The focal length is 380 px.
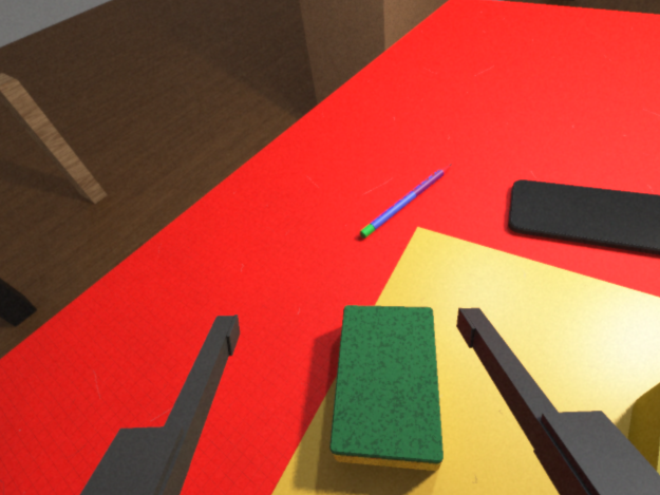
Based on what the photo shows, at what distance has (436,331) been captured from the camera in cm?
31.1

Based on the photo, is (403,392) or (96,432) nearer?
(403,392)

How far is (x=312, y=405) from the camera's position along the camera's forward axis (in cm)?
28.8

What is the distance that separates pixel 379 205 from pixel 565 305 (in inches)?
7.78

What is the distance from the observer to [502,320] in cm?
30.9

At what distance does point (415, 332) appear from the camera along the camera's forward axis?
0.28 m

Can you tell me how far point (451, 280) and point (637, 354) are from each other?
14.1cm

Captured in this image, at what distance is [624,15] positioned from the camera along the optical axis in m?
0.62

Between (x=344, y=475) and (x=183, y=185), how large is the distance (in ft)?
5.41

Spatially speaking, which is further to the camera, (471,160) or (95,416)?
(471,160)

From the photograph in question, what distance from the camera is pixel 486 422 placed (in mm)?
263

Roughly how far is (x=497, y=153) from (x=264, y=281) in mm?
305

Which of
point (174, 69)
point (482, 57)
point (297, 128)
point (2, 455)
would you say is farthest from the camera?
point (174, 69)

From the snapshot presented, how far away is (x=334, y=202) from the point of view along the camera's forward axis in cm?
42.9

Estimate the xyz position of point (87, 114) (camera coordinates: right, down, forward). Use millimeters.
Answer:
(-1449, -794, 2282)

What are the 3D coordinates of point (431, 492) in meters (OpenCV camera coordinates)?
(0.065, 0.156, 0.242)

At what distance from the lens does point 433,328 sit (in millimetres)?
282
